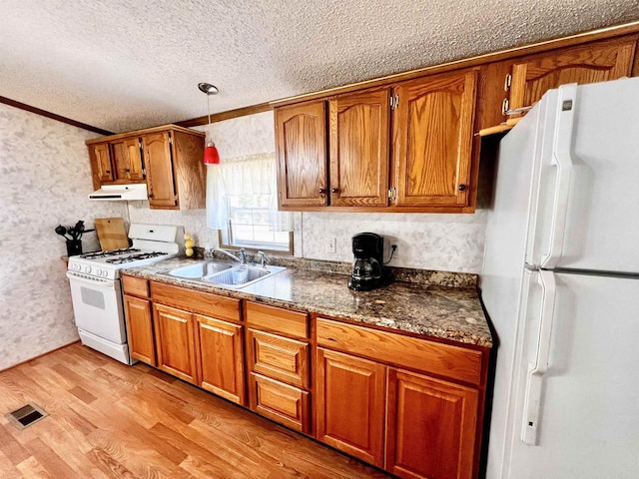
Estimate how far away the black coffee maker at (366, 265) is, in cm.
174.1
